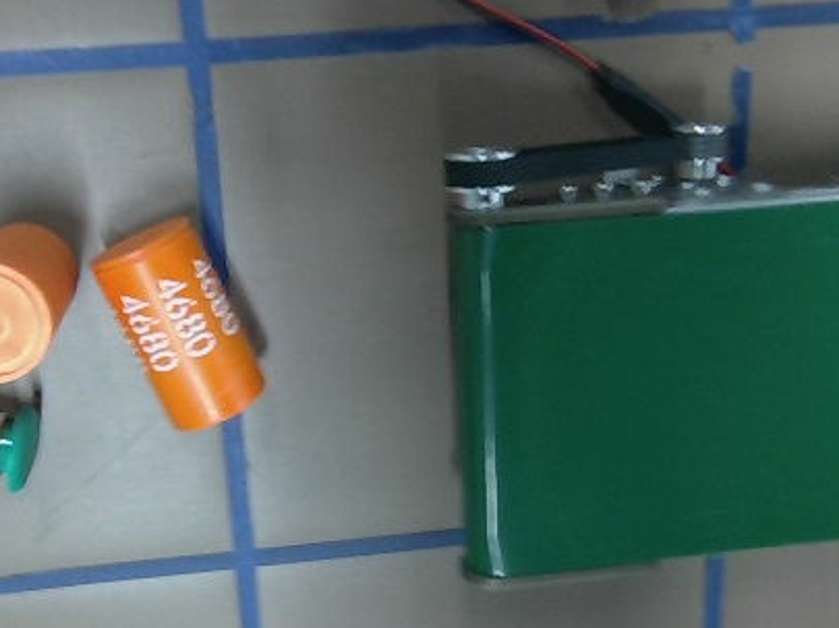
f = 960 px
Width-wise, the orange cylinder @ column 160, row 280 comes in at 4.2 cm.
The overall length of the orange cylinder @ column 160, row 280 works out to 8.4 cm.
